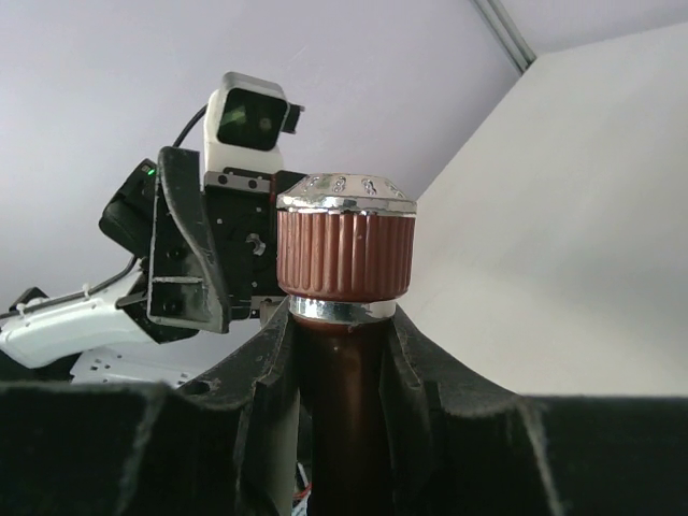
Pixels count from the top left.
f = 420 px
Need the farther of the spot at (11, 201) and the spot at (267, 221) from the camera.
spot at (11, 201)
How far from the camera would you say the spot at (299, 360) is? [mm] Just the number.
90
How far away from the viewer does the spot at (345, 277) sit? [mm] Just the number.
108
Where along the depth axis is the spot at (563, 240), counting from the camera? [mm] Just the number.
492
